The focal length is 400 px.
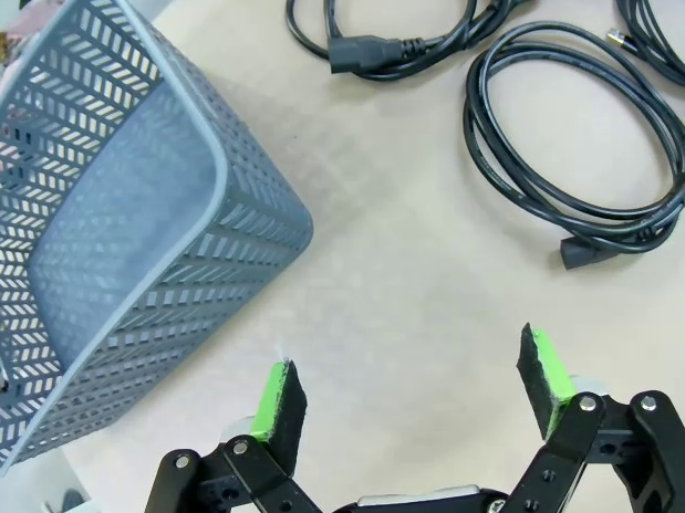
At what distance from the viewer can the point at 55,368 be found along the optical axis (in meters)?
0.30

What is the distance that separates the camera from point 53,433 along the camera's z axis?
8.06 inches

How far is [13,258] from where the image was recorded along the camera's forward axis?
322mm

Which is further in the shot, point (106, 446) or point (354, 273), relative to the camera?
point (106, 446)

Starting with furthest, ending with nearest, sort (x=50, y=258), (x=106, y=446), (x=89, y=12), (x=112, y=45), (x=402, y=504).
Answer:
(x=50, y=258) → (x=106, y=446) → (x=112, y=45) → (x=89, y=12) → (x=402, y=504)

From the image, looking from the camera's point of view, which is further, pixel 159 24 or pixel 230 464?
pixel 159 24

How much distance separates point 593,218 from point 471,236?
0.08 m

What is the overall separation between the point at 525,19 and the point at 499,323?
21.3 centimetres

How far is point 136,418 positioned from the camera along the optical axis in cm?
28.9

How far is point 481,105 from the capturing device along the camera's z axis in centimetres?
22.5

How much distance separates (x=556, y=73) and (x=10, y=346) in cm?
49.4

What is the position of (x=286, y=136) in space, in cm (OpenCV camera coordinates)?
(-3.9, -8.3, 26.9)

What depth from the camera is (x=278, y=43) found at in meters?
0.28

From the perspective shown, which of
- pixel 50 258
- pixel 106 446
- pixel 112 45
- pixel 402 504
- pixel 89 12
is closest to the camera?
pixel 402 504

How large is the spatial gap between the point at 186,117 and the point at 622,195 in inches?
12.58

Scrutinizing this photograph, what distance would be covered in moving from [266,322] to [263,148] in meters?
0.12

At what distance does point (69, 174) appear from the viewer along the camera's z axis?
310mm

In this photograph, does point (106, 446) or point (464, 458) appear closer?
point (464, 458)

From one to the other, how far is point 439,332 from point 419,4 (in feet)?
0.76

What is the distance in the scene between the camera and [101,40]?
0.754 ft

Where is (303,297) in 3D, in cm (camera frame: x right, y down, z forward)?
(-2.5, 2.7, 25.8)

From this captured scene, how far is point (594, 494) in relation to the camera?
0.20 meters

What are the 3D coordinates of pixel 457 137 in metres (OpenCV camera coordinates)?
(0.072, -0.075, 0.239)
